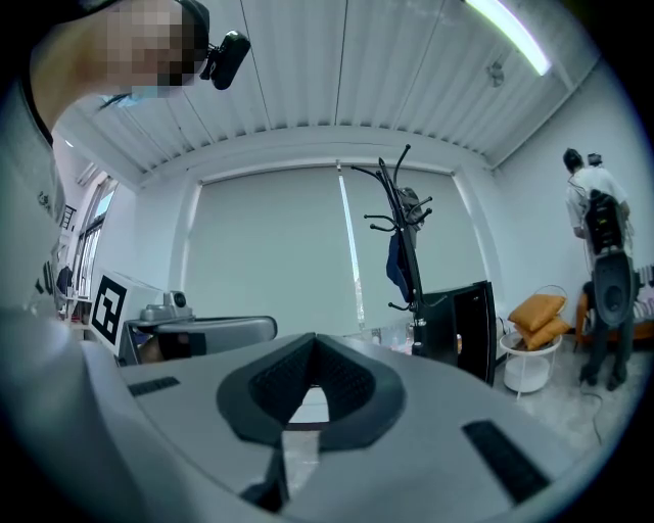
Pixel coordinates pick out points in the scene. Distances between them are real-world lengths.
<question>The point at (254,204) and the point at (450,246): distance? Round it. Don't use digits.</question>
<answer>two hundred seventeen centimetres</answer>
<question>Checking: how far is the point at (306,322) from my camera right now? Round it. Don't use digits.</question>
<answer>one hundred twenty-six centimetres</answer>
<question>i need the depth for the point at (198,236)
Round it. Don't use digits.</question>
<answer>one hundred thirty-nine centimetres</answer>
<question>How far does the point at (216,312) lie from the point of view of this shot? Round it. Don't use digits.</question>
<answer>one hundred twenty-three centimetres</answer>
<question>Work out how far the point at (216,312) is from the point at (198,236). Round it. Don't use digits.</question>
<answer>eighty-two centimetres</answer>
